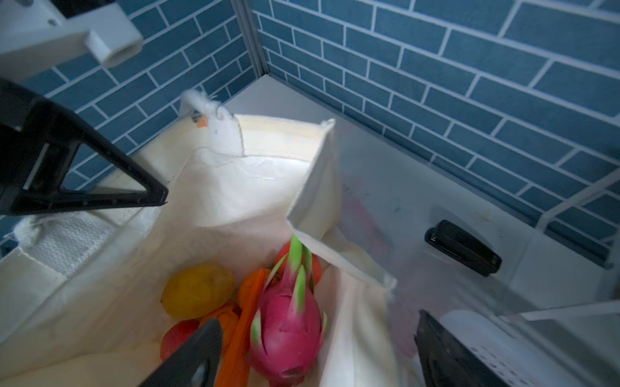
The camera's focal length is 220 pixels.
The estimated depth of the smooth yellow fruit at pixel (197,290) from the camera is 0.272 m.
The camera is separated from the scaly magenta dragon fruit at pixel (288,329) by 0.231 m.
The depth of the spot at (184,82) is 0.564 m.
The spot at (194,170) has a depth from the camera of 0.207 m.
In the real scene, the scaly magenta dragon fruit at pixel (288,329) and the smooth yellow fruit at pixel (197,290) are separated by 0.128 m, point to point.
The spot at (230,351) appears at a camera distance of 0.245 m.
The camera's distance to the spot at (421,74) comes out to 0.379 m.
